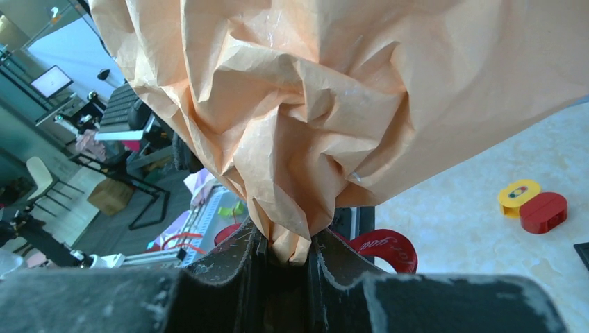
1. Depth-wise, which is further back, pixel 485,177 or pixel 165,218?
pixel 165,218
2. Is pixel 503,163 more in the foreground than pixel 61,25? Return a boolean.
True
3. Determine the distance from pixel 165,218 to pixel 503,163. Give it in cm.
272.9
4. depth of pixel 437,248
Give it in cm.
51.0
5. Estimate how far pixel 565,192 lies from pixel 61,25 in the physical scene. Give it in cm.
389.1
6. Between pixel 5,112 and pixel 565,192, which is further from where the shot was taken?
pixel 5,112
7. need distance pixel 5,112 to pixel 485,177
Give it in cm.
474.0
